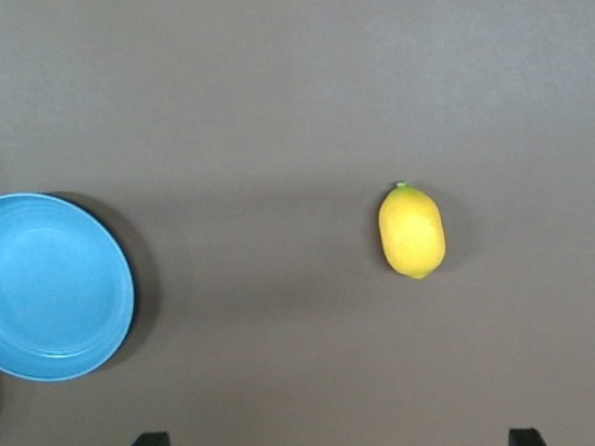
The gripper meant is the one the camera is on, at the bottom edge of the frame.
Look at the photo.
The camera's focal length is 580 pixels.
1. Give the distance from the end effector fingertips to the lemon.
36.8 cm
